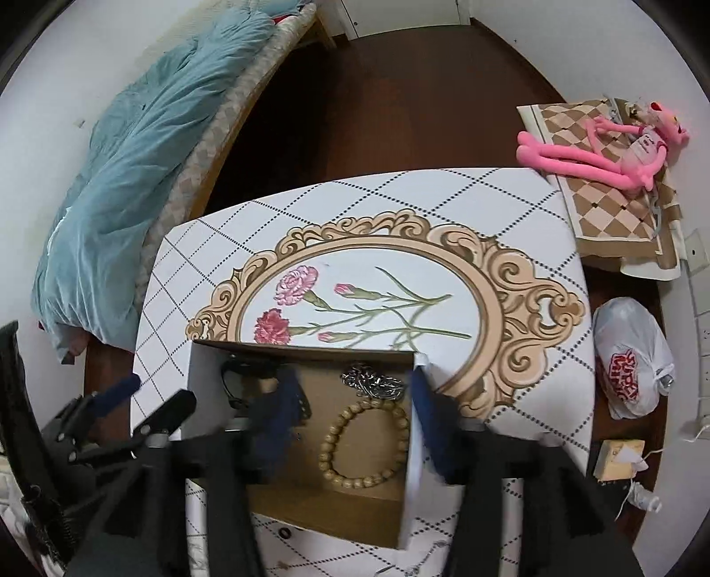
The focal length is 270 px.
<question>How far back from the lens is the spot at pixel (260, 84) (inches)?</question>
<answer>24.4 inches</answer>
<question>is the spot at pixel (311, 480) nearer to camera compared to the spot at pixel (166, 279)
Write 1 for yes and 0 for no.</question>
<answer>1</answer>
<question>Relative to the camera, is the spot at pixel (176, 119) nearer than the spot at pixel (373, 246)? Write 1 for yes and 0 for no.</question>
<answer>0</answer>
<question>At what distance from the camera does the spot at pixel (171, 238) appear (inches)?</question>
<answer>14.6 inches</answer>
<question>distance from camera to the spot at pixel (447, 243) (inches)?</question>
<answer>8.7 inches</answer>
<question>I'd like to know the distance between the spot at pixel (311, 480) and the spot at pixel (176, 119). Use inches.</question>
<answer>26.0 inches</answer>
